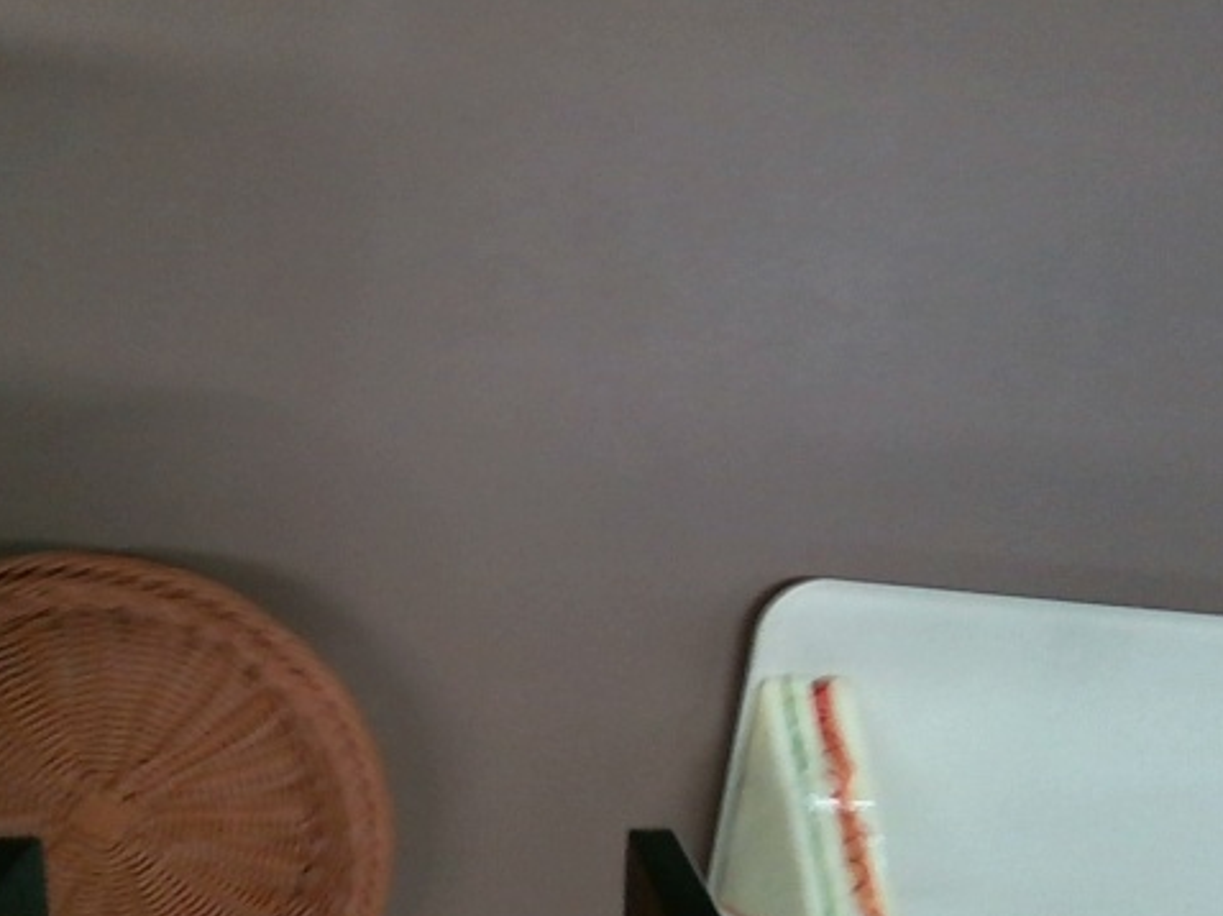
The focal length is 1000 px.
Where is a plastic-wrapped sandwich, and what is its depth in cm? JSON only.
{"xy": [807, 843], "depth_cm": 51.5}
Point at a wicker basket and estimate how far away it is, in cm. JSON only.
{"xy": [108, 707], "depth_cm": 50.4}
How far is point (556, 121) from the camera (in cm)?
47.9
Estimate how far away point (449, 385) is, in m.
0.50
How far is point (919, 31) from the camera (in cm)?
48.7
